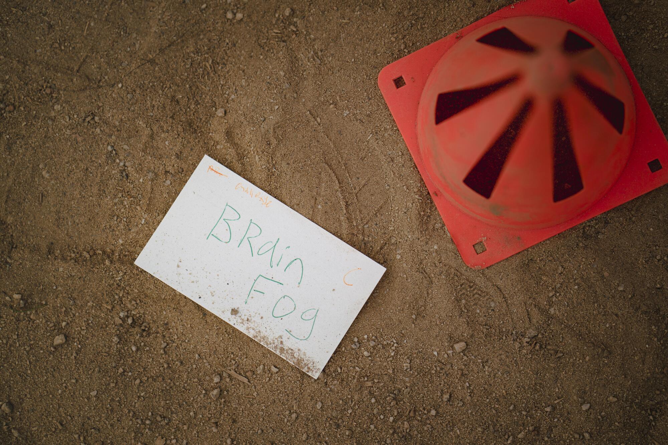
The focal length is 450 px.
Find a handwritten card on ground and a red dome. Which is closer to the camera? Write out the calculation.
Handwritten card on ground: at (261, 266), depth ≈ 28.8 cm
Red dome: at (525, 122), depth ≈ 21.1 cm
Compare the depths: 21.1 < 28.8
Closer to the camera: red dome
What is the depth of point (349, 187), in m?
0.279
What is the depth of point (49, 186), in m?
0.285
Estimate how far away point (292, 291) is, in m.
0.288
